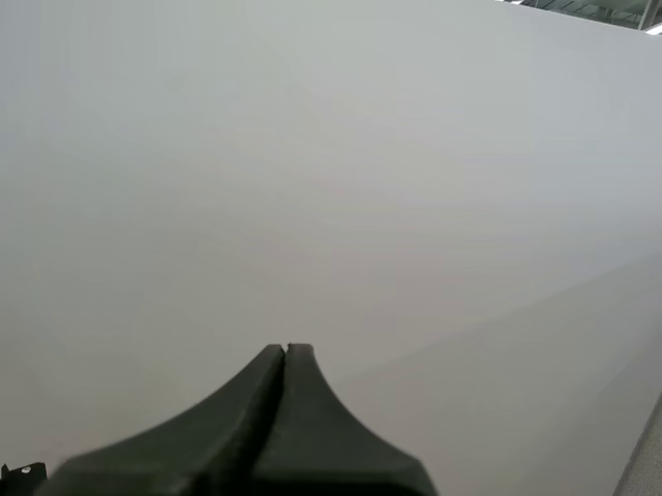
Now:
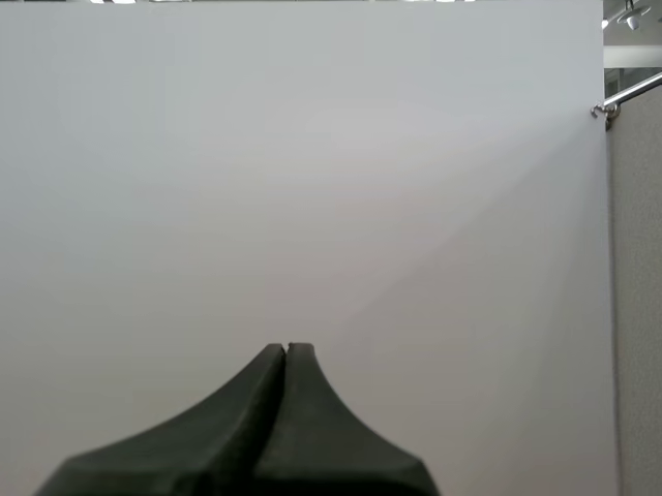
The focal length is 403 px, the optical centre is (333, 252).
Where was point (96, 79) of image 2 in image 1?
[110, 26]
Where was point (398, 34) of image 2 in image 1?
[517, 53]
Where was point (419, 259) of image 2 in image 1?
[450, 333]
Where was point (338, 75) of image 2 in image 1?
[421, 93]
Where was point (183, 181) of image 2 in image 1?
[200, 184]
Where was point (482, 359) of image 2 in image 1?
[484, 442]
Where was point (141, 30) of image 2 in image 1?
out of view
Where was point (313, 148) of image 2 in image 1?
[365, 180]
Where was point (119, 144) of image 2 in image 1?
[130, 120]
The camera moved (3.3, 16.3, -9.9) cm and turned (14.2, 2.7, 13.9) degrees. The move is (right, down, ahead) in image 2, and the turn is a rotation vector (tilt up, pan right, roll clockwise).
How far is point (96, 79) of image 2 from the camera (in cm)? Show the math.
Match in image 1: (110, 26)
Lens distortion: small
Corrected for the turn = (110, 26) rotated by (-14.2, -2.7, -13.9) degrees = (71, 195)
Shift in y = 195 - 79 = 116 px
Pixels from centre = 195 - 252 = -57 px
Depth = (focal length * move down - pixels from centre * move ahead) / shift = (403 * 16.3 - (-57) * (-9.9)) / 116 = (6568.9 - 564.3) / 116 = 6004.6 / 116 = 51.8 cm
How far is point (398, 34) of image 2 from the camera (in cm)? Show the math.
Match in image 1: (517, 53)
Lens distortion: small
Corrected for the turn = (517, 53) rotated by (-14.2, -2.7, -13.9) degrees = (443, 136)
Shift in y = 136 - 34 = 102 px
Pixels from centre = 136 - 252 = -116 px
Depth = (focal length * move down - pixels from centre * move ahead) / shift = (403 * 16.3 - (-116) * (-9.9)) / 102 = (6568.9 - 1148.4) / 102 = 5420.5 / 102 = 53.1 cm
